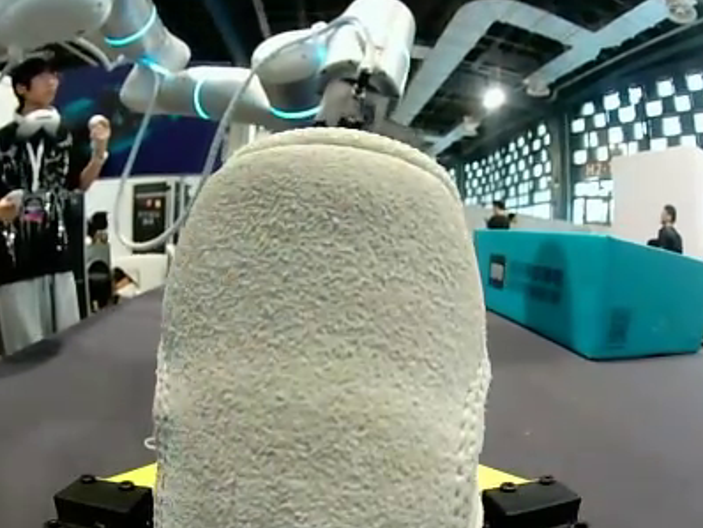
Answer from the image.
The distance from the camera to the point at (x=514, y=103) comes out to 640 cm.
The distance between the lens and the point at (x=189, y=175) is 168 cm.
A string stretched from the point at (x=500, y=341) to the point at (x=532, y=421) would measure 21 cm.
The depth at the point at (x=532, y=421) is 22 cm.
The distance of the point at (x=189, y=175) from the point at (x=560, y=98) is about 693 cm.
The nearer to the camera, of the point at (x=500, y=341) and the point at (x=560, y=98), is the point at (x=500, y=341).
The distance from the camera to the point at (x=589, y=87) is 511 cm.
